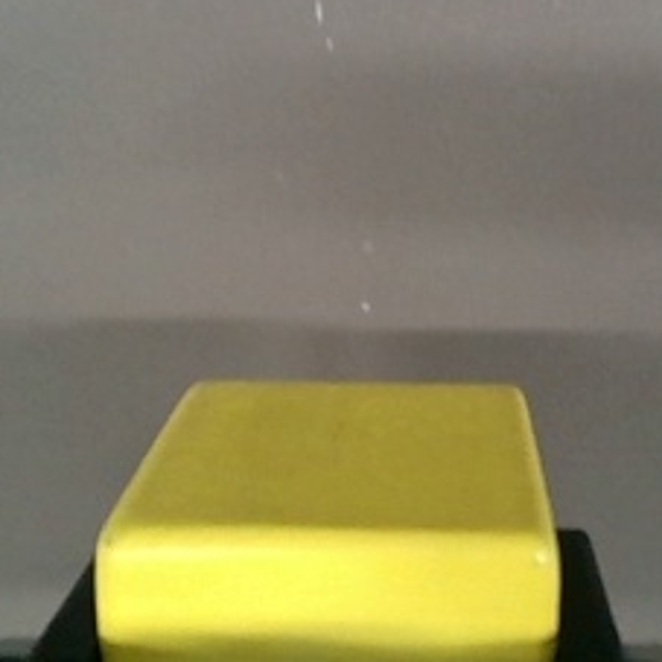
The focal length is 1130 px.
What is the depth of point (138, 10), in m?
0.201
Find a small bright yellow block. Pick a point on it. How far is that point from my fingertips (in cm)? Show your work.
Where the fingertips would meet: at (355, 593), depth ≈ 16.4 cm
Small bright yellow block: at (328, 555), depth ≈ 12.0 cm
Ahead = object depth − fingertip depth = 12.0 − 16.4 = -4.4 cm
Right of the fingertips ≈ 0.0 cm
Down from the fingertips ≈ -2.0 cm
Distance = √(ahead² + right² + down²) = √((-4.4)² + 0.0² + (-2.0)²) = 4.8 cm
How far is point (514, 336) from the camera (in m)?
0.221
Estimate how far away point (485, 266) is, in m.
0.217
